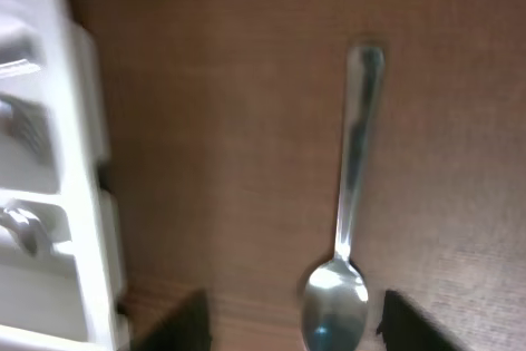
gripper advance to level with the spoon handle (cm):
12.4
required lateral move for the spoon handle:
right
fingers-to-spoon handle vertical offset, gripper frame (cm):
4.5 up
